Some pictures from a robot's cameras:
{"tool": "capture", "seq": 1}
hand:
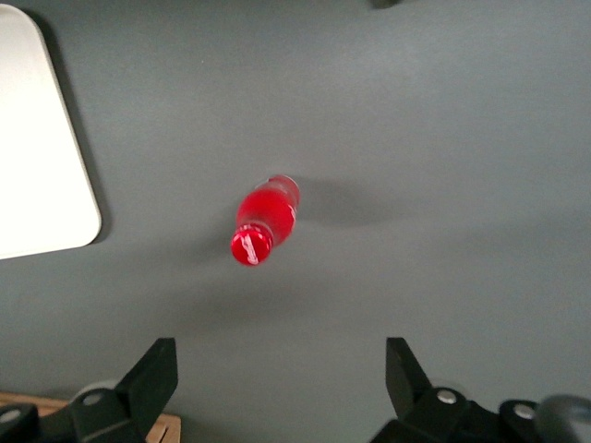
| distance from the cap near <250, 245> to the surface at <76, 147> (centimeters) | 29.0 |
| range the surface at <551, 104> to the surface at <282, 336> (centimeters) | 40.6 |
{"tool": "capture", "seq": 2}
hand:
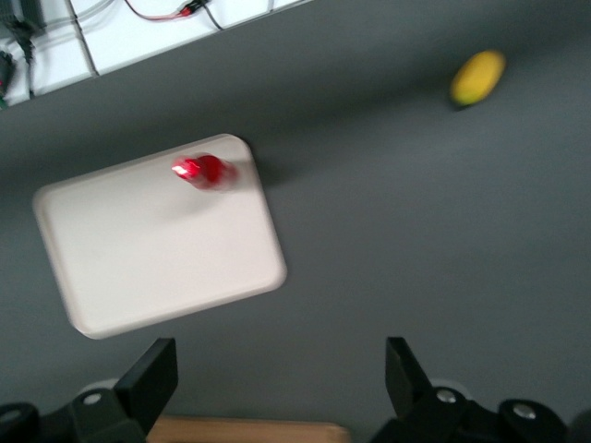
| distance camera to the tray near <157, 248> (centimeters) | 60.6 |
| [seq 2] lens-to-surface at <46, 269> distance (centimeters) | 60.7 |
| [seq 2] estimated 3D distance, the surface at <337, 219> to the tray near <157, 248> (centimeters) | 31.1 |
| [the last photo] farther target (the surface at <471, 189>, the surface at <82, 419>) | surface at <471, 189> |
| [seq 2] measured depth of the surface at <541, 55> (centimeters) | 58.8 |
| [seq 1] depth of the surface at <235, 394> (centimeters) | 47.5 |
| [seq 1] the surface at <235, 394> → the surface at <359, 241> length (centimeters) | 26.7 |
